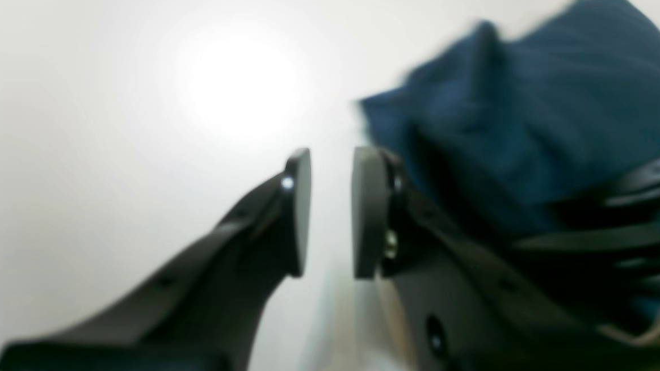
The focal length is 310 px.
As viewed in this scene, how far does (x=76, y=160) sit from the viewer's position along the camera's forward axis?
0.588ft

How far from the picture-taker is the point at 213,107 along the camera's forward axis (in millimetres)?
185

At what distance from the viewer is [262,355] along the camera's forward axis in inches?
6.77

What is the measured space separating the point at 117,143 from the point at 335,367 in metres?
0.180

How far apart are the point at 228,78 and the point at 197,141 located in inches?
1.67

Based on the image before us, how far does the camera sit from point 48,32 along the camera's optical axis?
18.6 centimetres

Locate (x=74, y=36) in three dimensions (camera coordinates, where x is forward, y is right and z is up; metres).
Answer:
(0.186, -0.154, 0.090)

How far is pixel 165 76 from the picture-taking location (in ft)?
0.609

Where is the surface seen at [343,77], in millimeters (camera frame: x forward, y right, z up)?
(191, 8, 67)

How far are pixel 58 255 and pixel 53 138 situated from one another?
0.067 m

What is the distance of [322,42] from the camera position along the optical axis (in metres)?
0.192

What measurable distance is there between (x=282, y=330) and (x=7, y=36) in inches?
9.44

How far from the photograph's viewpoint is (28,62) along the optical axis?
0.184 metres

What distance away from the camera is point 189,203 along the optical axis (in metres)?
0.179

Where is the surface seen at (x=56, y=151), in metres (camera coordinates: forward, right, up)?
(0.179, -0.158, 0.020)

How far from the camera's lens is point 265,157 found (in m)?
0.183

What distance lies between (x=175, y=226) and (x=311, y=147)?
9.0cm

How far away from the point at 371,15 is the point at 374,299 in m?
0.175
